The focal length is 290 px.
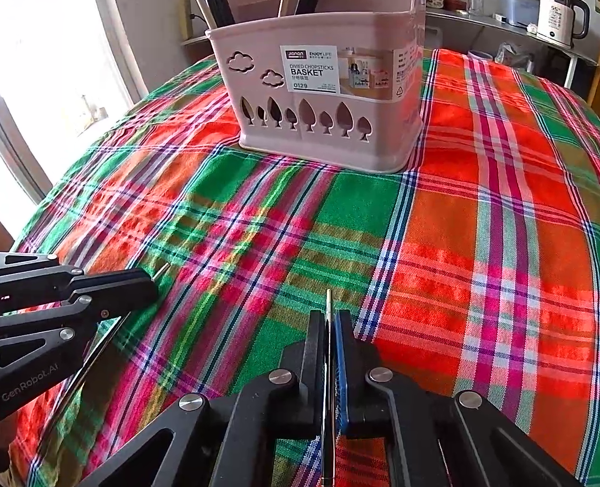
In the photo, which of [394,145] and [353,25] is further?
[394,145]

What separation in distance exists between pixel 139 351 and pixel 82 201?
0.725 ft

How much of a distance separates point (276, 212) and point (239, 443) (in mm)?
142

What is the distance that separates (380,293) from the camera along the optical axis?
0.442ft

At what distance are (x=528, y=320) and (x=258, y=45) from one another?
226 mm

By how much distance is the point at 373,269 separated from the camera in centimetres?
14.4

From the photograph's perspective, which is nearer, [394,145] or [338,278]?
[338,278]

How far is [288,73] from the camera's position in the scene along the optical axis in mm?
163

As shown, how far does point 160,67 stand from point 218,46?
4.323ft

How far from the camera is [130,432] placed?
0.11 metres

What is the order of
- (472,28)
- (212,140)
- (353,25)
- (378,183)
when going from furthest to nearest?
(472,28), (212,140), (378,183), (353,25)

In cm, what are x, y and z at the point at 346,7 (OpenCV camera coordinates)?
(2.6, -15.9, 14.2)

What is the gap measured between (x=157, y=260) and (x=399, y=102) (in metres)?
0.18

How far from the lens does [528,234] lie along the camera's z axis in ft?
0.43

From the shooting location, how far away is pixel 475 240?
140 millimetres

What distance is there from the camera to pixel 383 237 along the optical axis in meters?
0.15

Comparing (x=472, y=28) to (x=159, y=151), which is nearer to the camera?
(x=159, y=151)

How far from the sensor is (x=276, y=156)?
22.0 centimetres

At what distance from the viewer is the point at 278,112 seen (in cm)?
20.0

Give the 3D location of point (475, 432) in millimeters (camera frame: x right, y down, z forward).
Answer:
(39, 44, 46)

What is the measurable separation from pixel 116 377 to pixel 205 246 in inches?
3.97

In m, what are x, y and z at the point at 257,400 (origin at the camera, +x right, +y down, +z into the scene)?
(-0.012, 0.040, 0.065)

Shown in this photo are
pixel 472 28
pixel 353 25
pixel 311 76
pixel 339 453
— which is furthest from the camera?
pixel 472 28
